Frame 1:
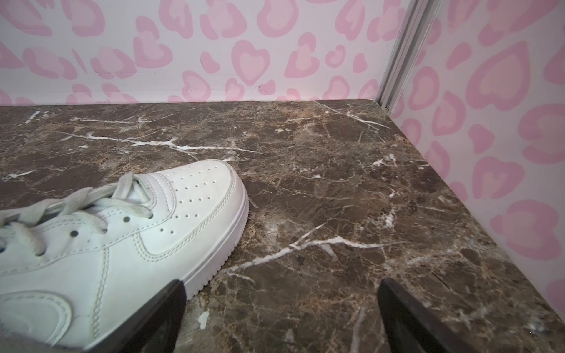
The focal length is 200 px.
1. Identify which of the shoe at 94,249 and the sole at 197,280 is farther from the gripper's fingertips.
shoe
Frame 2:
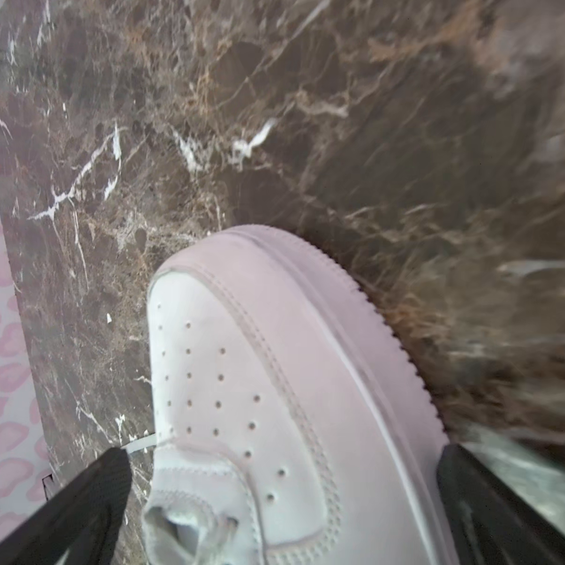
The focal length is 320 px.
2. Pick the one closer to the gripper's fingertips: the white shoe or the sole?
white shoe
